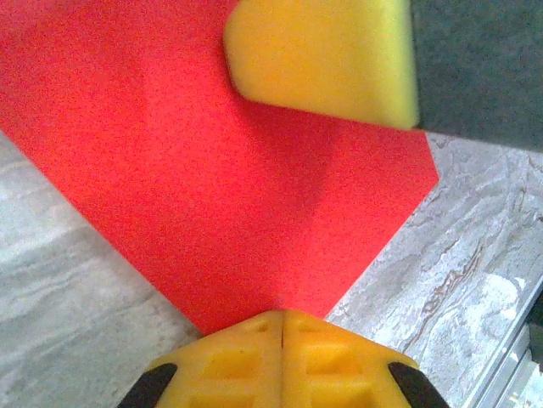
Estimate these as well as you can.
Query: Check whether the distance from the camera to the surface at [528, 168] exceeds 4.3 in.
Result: yes
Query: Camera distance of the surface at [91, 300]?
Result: approx. 2.6 in
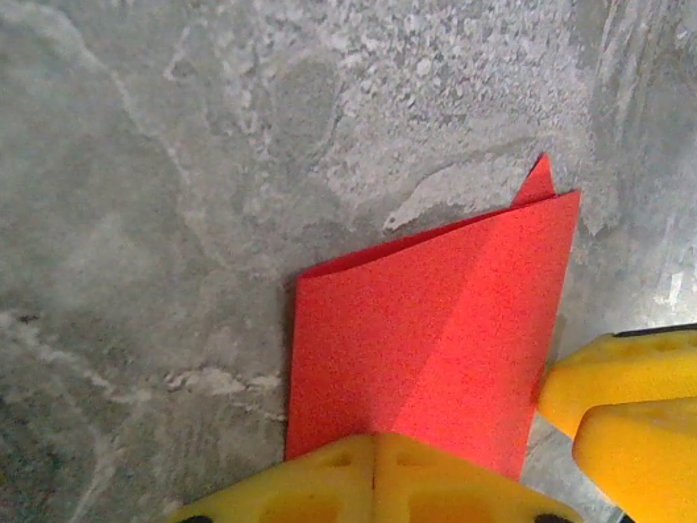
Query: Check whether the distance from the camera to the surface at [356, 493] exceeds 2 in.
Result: yes
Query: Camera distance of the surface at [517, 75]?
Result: approx. 3.8 in
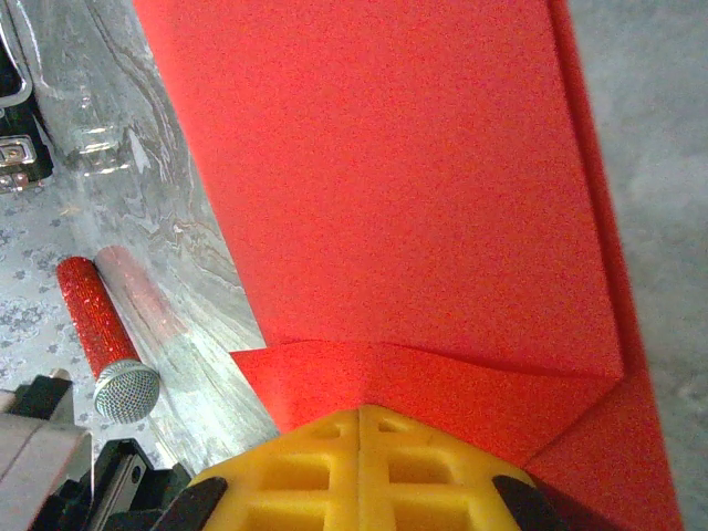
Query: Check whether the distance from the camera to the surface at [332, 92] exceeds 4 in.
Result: no
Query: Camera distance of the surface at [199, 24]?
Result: approx. 3.7 in
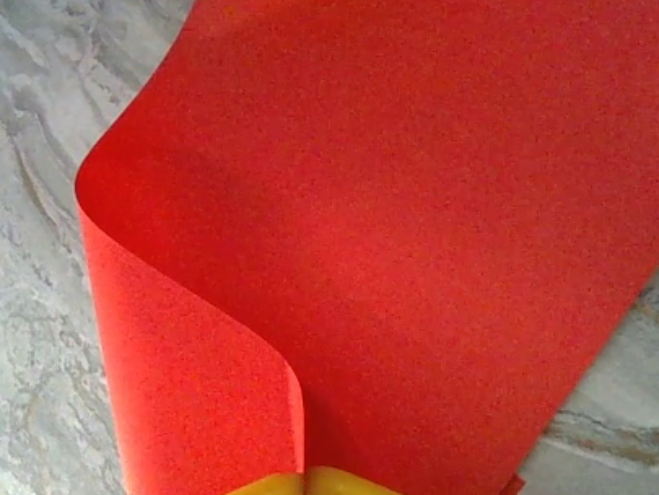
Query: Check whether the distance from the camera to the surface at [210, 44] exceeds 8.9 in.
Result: no
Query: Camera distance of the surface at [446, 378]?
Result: approx. 3.9 in
